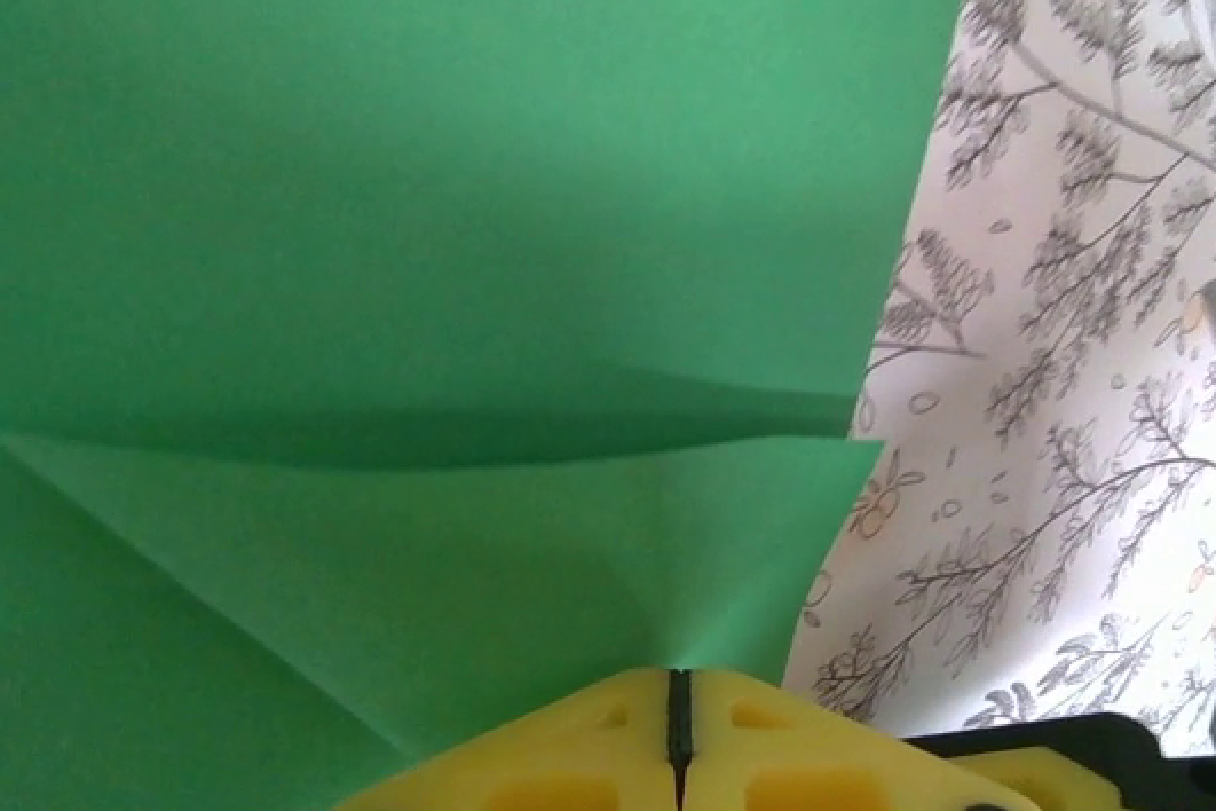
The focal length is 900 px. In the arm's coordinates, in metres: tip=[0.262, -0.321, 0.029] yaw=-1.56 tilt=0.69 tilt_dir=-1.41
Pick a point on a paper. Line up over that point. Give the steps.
Paper: at (1162, 122)
Spot straight below the gripper: (620, 663)
Error right in the picture ~ 0.114 m
Error up in the picture ~ 0.053 m
Picture right, in the arm's axes = (cos(yaw), sin(yaw)) = (cos(-1.56), sin(-1.56)) = (0.011, -1.000)
Picture up, in the arm's axes = (-sin(yaw), cos(yaw)) = (1.000, 0.011)
Move = error right * picture right + error up * picture up = 0.114 * (0.011, -1.000) + 0.053 * (1.000, 0.011) = (0.054, -0.113) m
New position = tip + move = (0.262, -0.321) + (0.054, -0.113) = (0.316, -0.434) m
Length of the move = sqrt(0.054**2 + (-0.113)**2) = 0.125 m
Already lined up (within 0.02 m)? 0.125 >= 0.02, so no
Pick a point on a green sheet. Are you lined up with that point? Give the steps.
Green sheet: at (413, 214)
Spot straight below the gripper: (620, 663)
Error right in the picture ~ -0.017 m
Error up in the picture ~ 0.053 m
Picture right, in the arm's axes = (cos(yaw), sin(yaw)) = (cos(-1.56), sin(-1.56)) = (0.011, -1.000)
Picture up, in the arm's axes = (-sin(yaw), cos(yaw)) = (1.000, 0.011)
Move = error right * picture right + error up * picture up = -0.017 * (0.011, -1.000) + 0.053 * (1.000, 0.011) = (0.053, 0.018) m
New position = tip + move = (0.262, -0.321) + (0.053, 0.018) = (0.315, -0.303) m
Length of the move = sqrt(0.053**2 + 0.018**2) = 0.056 m
Lined up (within 0.02 m)? 0.056 >= 0.02, so no
